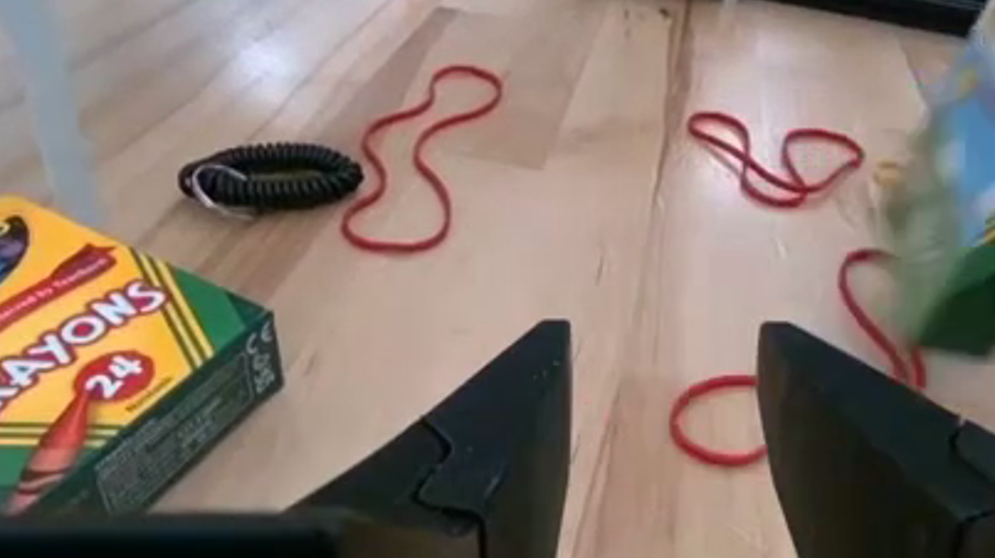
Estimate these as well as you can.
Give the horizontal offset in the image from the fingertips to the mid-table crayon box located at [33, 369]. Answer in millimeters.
left 136

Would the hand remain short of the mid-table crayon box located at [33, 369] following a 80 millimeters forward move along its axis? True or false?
False

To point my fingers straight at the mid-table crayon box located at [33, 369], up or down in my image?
down

